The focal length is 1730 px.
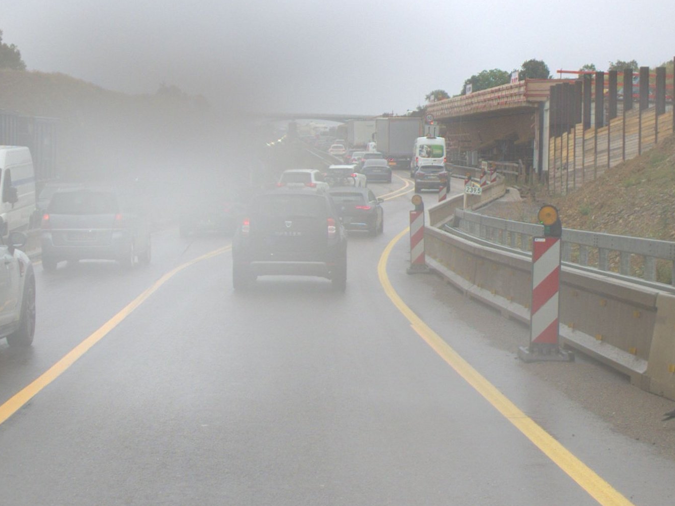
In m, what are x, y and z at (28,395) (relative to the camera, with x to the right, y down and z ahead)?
(-2.48, 1.14, 13.84)

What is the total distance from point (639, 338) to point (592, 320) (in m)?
0.48

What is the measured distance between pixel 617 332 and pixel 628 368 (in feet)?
1.17

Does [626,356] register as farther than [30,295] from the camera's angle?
Yes

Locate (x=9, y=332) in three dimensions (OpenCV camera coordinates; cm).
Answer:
(-268, 65, 1414)

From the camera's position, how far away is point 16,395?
1388 cm

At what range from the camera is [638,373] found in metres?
16.5

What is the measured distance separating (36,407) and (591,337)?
590 centimetres

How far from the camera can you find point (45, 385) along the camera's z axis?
14.2 m

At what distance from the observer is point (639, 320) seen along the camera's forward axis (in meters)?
16.4

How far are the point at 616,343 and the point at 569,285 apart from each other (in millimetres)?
713

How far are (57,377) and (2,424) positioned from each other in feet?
9.08

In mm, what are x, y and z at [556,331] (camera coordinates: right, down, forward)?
(2095, 742, 16656)

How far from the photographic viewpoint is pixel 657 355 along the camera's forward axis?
14.9 metres

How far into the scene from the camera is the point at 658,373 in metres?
14.1

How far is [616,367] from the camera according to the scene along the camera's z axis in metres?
16.5

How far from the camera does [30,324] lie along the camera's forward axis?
46.1 feet

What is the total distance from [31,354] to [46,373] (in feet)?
1.31

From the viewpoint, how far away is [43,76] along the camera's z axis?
1406 cm
